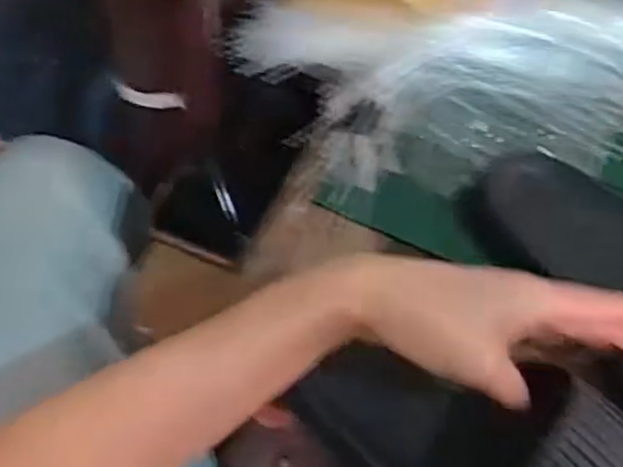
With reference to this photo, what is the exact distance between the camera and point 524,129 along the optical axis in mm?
535

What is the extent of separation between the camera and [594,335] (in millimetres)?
411

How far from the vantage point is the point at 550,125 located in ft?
1.77

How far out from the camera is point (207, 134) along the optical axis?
0.55 m

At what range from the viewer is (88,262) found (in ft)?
1.56

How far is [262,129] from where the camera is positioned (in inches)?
22.16

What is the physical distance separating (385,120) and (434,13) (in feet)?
0.29

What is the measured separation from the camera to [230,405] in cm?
33.8

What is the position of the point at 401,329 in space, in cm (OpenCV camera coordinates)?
(4.0, 4.0, 33.5)

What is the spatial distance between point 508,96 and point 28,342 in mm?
375

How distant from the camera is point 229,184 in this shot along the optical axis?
571 millimetres

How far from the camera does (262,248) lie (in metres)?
0.48

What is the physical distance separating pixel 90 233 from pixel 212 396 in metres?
0.20

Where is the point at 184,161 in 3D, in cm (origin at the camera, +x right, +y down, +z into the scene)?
(-9.6, -5.6, 54.2)

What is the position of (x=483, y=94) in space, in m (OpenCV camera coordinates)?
(0.128, -0.106, 0.543)
